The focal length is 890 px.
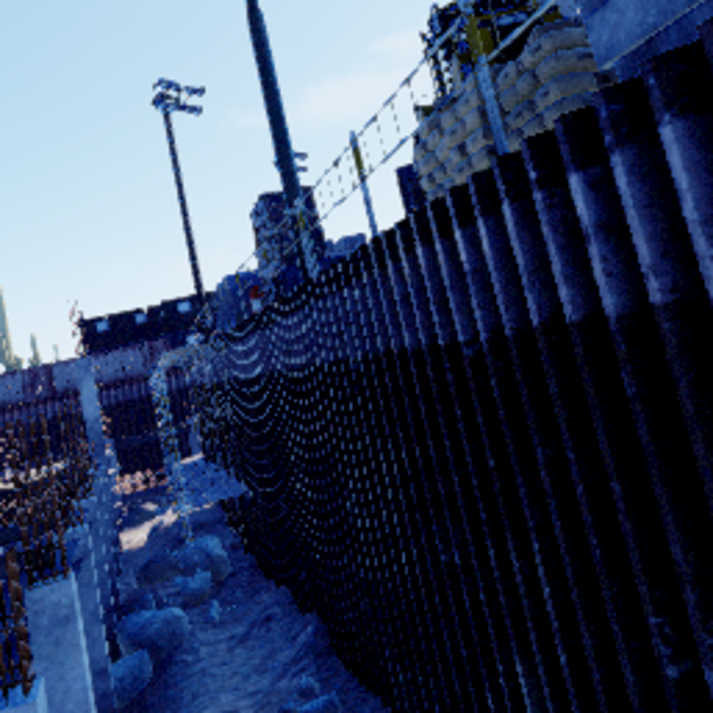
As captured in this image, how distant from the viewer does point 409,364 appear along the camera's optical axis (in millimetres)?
9580

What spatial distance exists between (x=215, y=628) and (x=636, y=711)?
17434mm

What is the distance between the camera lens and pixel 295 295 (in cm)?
1442

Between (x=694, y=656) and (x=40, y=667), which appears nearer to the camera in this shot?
(x=694, y=656)

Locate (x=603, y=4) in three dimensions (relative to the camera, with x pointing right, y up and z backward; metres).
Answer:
(1.65, 2.36, -5.56)

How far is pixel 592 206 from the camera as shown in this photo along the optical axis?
5.25m

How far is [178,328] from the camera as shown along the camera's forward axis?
66.9 m

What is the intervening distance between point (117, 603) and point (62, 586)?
15360 millimetres

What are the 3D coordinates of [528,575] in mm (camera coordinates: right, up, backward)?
(1393, -1660, -7714)

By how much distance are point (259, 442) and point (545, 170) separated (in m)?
16.7

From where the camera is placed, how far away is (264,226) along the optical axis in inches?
795

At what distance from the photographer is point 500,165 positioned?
20.4ft

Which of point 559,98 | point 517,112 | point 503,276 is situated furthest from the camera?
point 517,112

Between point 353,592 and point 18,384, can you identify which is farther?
point 18,384

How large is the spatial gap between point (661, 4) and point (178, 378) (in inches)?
2307

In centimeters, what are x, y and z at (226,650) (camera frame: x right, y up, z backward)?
(-275, -589, -2058)

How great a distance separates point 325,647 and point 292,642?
984 mm

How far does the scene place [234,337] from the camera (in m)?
22.7

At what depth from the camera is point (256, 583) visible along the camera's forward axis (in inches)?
1009

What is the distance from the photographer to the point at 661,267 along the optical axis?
477 cm

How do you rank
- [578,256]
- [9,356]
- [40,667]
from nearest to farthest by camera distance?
[578,256] → [40,667] → [9,356]

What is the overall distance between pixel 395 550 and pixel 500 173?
6.48 meters

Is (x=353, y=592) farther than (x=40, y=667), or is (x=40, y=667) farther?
(x=353, y=592)
